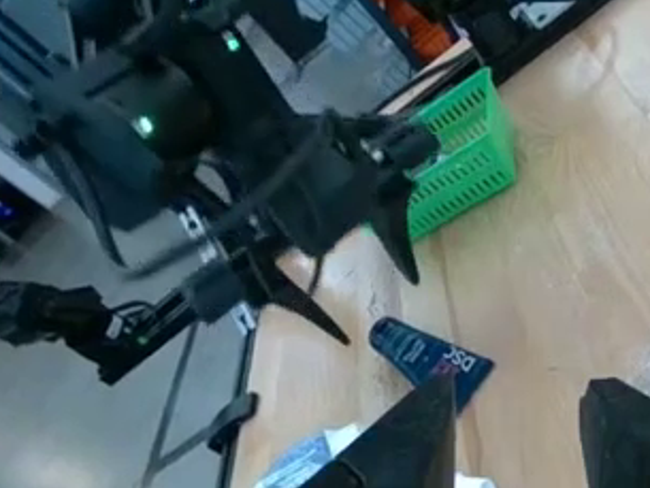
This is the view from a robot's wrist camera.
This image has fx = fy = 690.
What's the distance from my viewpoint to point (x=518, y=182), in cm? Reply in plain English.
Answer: The z-distance from the camera to point (x=518, y=182) is 54.7 cm.
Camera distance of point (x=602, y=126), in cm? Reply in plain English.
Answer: The range from the camera to point (x=602, y=126) is 51.3 cm.
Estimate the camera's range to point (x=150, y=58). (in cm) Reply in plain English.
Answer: The camera is separated from point (x=150, y=58) by 36.8 cm.
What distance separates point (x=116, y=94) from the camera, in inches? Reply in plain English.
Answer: The camera is separated from point (x=116, y=94) by 13.8 in.
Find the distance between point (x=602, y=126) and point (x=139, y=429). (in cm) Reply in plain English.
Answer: In the real scene, point (x=602, y=126) and point (x=139, y=429) are separated by 279.4 cm, point to point.
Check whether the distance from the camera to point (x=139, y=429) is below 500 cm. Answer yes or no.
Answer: Yes.
